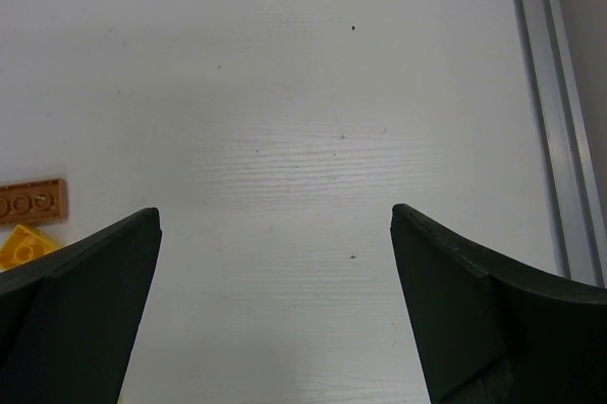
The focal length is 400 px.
The distance from the gripper fingertips to the orange brick at (23, 245) is what? Use a full sentence. Measured from the fingertips, the orange brick at (23, 245) is 23.8 centimetres away.
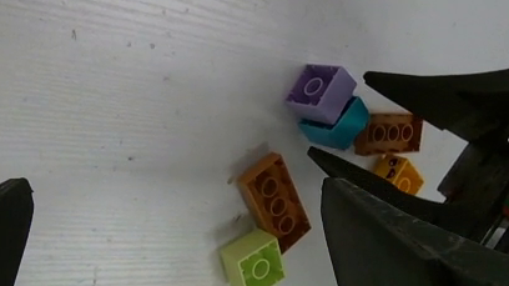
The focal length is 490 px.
The distance from the gripper fingertips to the small orange brick is what? Use a full sentence. Measured from the fingertips, the small orange brick is 26.4 centimetres away.
